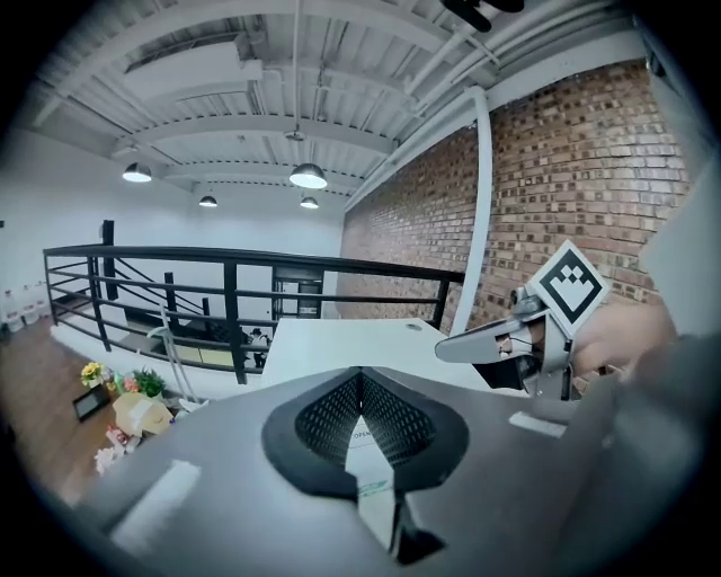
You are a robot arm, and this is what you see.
The depth gap between pixel <505, 184> and the farther pixel <451, 321> is 0.47 m.
Of pixel <365, 170> and pixel <488, 313>, the one sitting further away is pixel <365, 170>.
When pixel <274, 192> and pixel <436, 163> are compared by distance to the camera, the closer is pixel <436, 163>.
